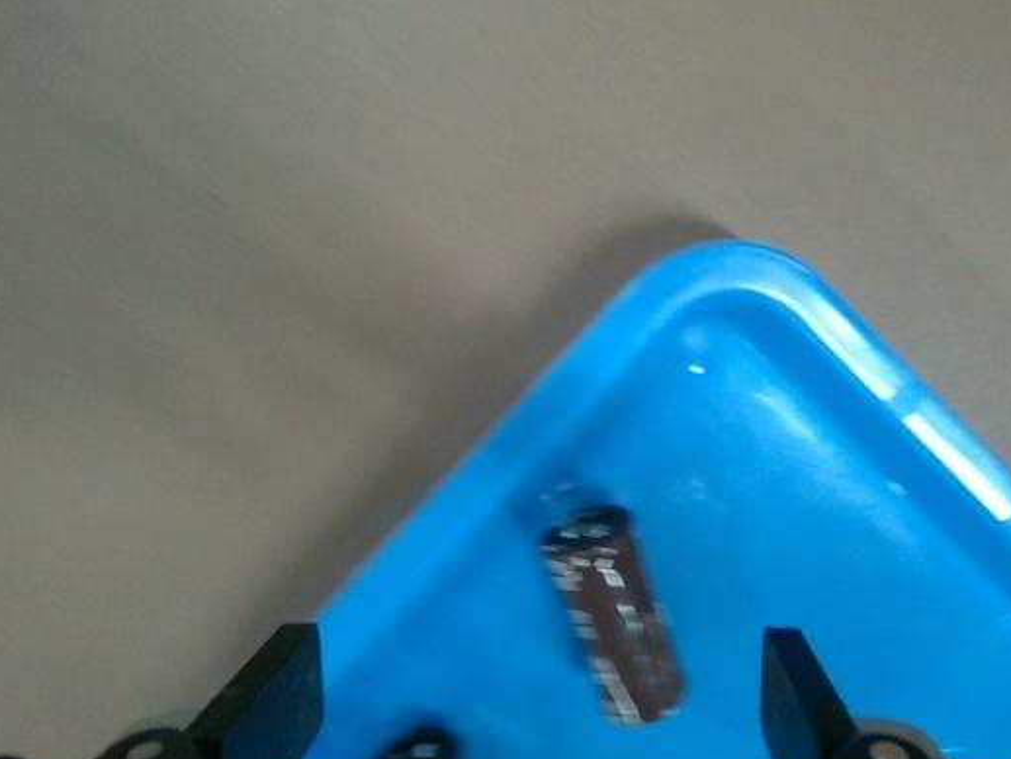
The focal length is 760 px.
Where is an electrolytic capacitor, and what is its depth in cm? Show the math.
Position in the image: (589, 550)
Endpoints: (579, 515), (652, 720)
Size in the image = sqrt((652 - 579)^2 + (720 - 515)^2) = 218 px
True size: about 6.5 cm
Depth = focal length * true size / size in the image = 760 * 6.5 / 218 = 22.7 cm
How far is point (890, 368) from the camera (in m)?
0.203
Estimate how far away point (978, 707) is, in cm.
26.4
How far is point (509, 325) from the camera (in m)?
0.228
